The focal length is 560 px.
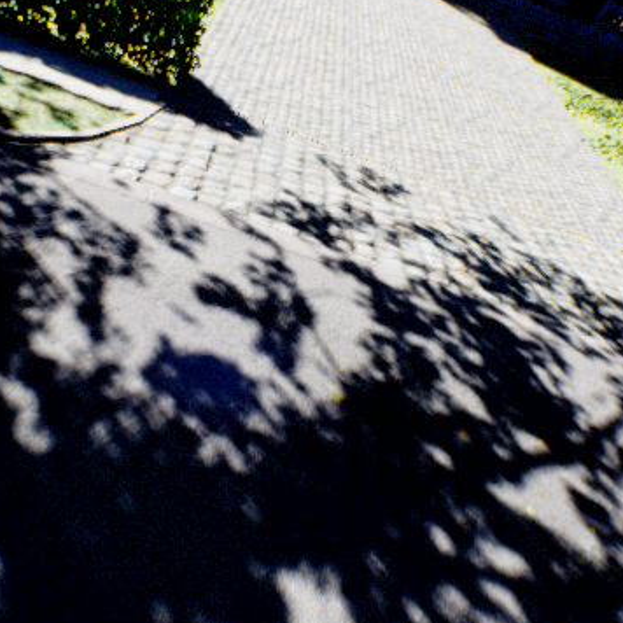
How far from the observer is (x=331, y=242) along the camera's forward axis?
7277 millimetres

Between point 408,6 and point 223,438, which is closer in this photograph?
point 223,438

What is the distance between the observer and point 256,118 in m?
9.33

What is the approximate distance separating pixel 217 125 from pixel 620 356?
21.7ft

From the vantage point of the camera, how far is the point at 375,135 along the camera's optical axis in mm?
10520

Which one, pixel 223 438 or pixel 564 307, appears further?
pixel 564 307

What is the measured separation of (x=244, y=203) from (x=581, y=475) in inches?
186

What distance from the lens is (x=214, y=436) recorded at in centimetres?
458

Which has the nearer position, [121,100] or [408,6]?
[121,100]

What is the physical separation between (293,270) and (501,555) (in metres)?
3.36

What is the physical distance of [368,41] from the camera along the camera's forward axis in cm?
1420

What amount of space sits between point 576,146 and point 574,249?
5.52 metres

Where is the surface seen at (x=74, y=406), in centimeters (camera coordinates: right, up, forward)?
(-181, -70, 427)

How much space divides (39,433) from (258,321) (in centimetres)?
232

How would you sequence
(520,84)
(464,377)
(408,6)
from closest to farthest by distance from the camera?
(464,377) → (520,84) → (408,6)

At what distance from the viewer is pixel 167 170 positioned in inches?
277

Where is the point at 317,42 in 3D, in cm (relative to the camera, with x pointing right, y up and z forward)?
(13, 654, 1282)

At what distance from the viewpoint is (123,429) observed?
4.31 m

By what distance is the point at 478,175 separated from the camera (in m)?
10.9

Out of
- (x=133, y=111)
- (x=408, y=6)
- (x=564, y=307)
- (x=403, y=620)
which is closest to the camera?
(x=403, y=620)

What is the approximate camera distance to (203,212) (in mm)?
6696

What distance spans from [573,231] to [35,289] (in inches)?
374

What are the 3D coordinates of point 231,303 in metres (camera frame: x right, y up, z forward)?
(-0.84, 0.11, 5.75)
